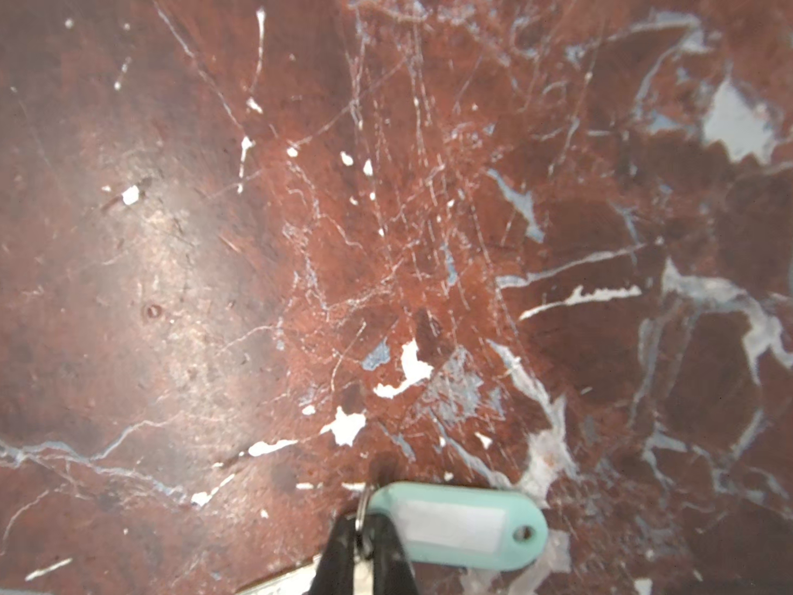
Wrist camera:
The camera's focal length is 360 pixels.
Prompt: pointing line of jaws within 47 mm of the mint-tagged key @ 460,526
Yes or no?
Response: yes

